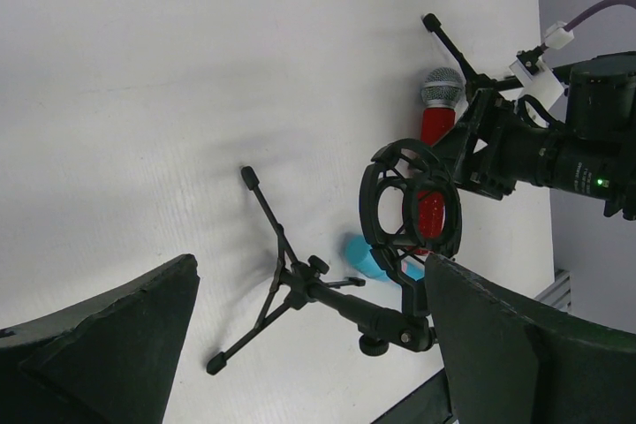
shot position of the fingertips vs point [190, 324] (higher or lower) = higher
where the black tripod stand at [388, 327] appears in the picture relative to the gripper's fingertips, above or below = below
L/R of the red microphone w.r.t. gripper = right
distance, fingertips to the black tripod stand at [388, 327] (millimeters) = 130
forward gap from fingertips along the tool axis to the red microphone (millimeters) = 351
